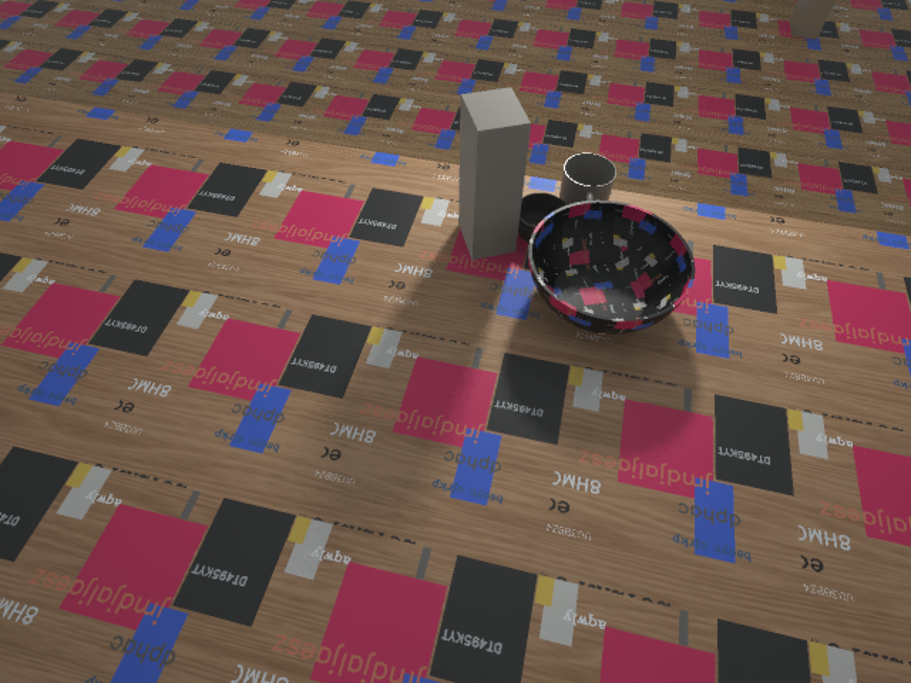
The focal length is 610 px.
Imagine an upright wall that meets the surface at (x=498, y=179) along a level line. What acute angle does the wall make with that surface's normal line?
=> 90°
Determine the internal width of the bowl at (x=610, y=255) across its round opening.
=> 8.1 in
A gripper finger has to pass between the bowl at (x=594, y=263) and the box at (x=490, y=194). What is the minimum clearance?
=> 1.3 in
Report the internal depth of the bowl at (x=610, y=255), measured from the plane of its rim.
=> 3.0 in
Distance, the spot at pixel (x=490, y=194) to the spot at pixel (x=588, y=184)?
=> 9.6 in
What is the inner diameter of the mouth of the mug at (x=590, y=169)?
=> 3.0 in
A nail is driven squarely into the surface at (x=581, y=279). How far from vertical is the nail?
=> 0°
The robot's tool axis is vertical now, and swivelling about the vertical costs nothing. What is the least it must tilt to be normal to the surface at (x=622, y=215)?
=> 78°
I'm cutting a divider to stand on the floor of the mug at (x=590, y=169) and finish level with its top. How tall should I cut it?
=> 2.9 in
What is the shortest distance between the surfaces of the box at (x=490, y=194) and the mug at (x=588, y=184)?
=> 3.7 in
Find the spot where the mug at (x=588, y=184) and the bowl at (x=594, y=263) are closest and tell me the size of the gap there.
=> 0.5 in
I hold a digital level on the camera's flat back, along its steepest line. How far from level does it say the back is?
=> 36°
